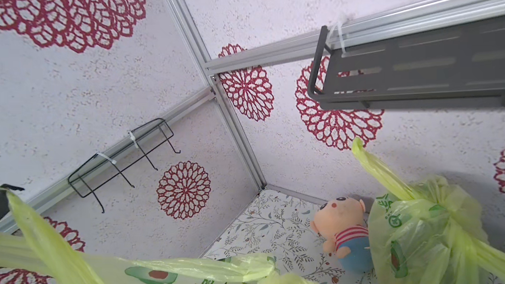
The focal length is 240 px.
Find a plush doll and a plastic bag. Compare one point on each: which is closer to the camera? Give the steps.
Plush doll: at (338, 218), depth: about 54.4 cm
Plastic bag: at (432, 253), depth: about 29.6 cm
Compare the depths: 29.6 < 54.4
Closer: plastic bag
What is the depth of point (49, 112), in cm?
50.9
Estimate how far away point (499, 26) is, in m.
0.277
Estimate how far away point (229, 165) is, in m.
0.852
